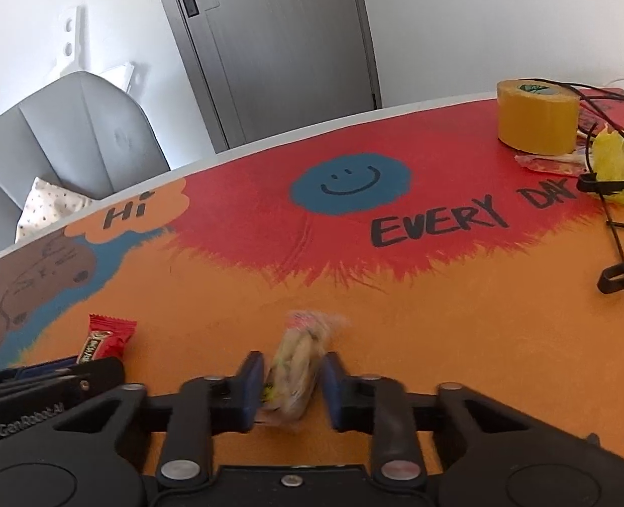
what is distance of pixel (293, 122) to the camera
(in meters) Around 1.81 meters.
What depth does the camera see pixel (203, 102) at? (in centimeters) Around 163 centimeters.
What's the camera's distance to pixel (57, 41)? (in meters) Around 1.23 meters.
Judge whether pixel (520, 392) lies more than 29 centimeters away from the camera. No.
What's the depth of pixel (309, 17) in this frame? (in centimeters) Around 149 centimeters.
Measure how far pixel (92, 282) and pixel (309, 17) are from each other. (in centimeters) Around 167 centimeters.
